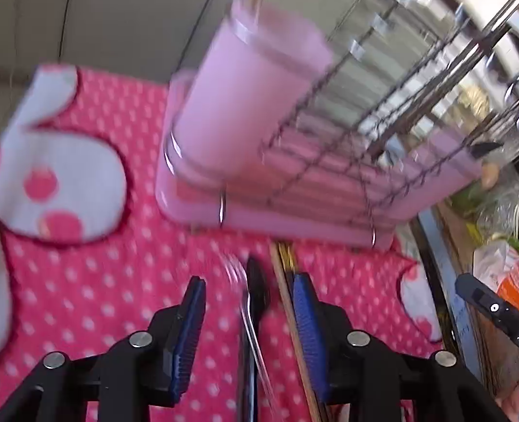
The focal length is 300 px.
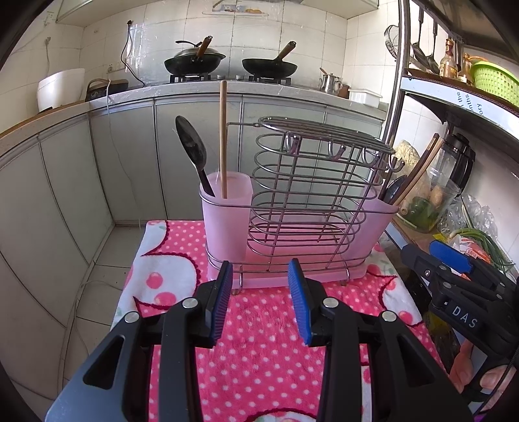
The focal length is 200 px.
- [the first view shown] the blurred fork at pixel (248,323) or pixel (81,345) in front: pixel (81,345)
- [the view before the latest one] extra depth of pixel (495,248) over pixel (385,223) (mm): 89
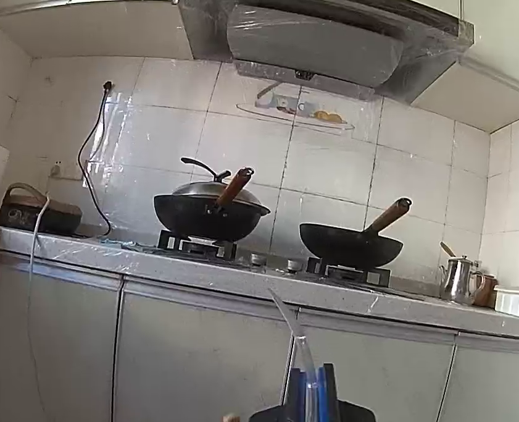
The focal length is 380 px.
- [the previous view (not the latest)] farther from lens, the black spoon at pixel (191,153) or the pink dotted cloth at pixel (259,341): pink dotted cloth
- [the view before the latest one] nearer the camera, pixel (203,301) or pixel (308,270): pixel (203,301)
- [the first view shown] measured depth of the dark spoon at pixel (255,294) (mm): 224
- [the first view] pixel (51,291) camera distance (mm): 158
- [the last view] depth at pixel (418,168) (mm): 1404
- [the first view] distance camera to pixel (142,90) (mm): 284
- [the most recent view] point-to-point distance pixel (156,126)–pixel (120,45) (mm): 385
